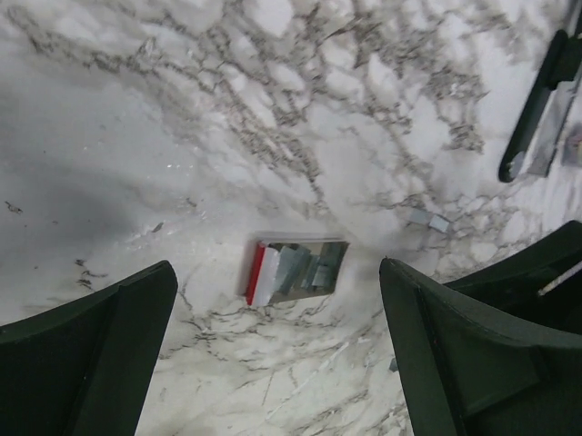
<question>Need the camera-distance difference: the staples at pixel (441, 223) minus pixel (178, 331). Answer in cm.</question>
<answer>13.7 cm.</answer>
<question>camera to the stapler at pixel (531, 120) distance pls
Answer in cm.</question>
<answer>36.2 cm.</answer>
<question>From the camera, how far is pixel (47, 126) (cm)?</question>
<answer>13.2 cm.</answer>
<question>Looking at this photo, what's the depth of pixel (160, 110) (cm)?</question>
<answer>15.4 cm.</answer>
<question>Report the depth value at pixel (226, 388). Answer in cm.</question>
<answer>23.5 cm.</answer>
<question>Let me know the depth of pixel (140, 227). Answer in cm.</question>
<answer>16.5 cm.</answer>
<question>Find the distance between pixel (434, 256) and the camera. Answer in cm.</question>
<answer>34.7 cm.</answer>
